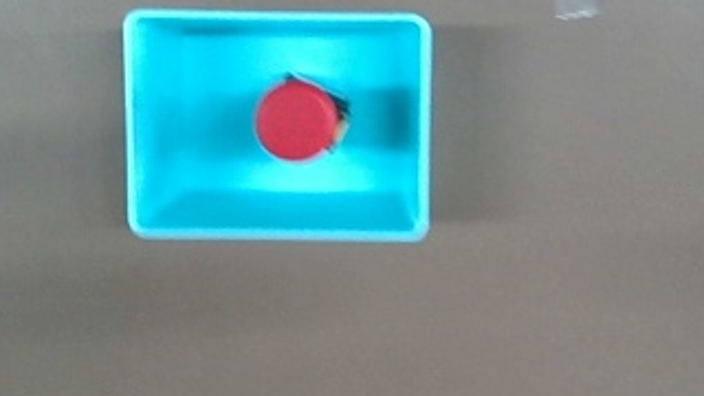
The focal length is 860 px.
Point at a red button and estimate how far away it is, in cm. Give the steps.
Position in the image: (295, 119)
Opposite edges: (268, 91), (328, 150)
Size in pixels = √((328 - 268)² + (150 - 91)²) = 84 px
True size ≈ 3.9 cm
Depth = focal length · true size / size in pixels = 860 · 3.9 / 84 = 39.9 cm
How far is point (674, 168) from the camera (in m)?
0.48
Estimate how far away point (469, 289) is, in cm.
49.0
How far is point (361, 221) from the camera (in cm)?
43.1
